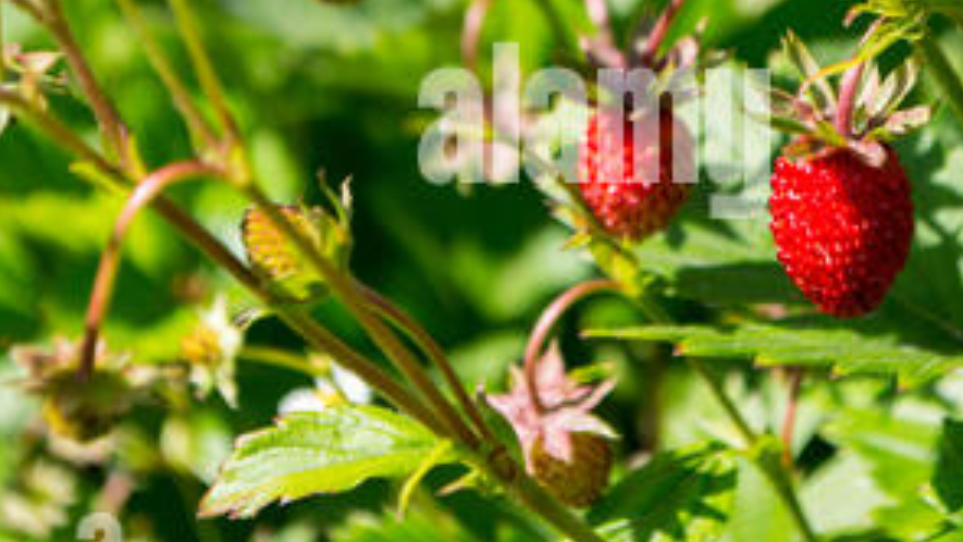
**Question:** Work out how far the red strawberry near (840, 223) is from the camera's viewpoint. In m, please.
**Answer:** 0.225 metres.

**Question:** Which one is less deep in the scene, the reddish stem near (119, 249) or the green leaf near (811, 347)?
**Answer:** The reddish stem.

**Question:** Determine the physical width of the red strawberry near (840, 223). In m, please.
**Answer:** 0.013 metres.

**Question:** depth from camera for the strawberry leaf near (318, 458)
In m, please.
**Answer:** 0.222 metres.

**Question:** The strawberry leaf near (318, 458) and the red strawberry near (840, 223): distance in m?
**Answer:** 0.051 metres.

